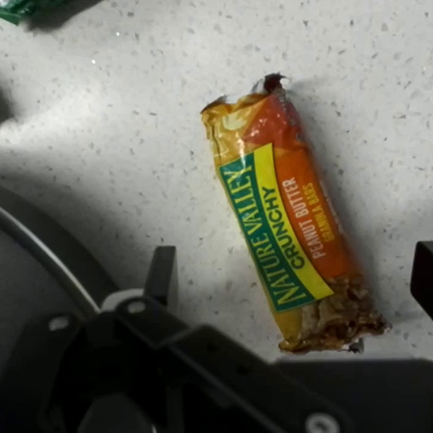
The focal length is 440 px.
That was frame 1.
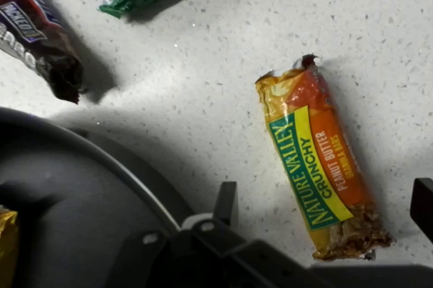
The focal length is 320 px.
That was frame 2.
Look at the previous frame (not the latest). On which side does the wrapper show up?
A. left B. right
B
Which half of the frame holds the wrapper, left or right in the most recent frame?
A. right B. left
A
